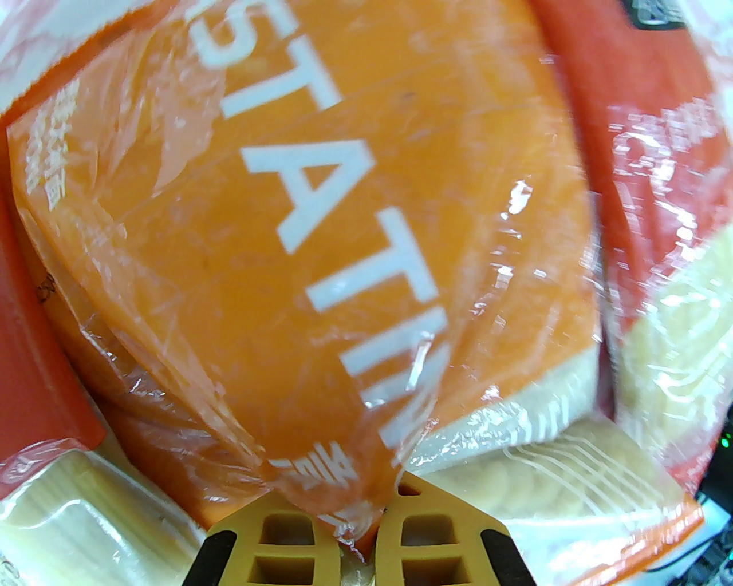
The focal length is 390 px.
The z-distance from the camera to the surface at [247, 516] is 6.6 cm.
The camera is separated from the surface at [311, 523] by 6.7 cm.
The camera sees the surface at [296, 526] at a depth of 6.9 cm.
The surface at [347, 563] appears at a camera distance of 6.1 cm.
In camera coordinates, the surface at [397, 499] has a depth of 7.4 cm.
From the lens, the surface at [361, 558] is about 6.3 cm away.
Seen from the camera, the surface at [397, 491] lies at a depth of 7.7 cm.
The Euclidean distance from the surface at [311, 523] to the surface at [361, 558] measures 1.3 cm.
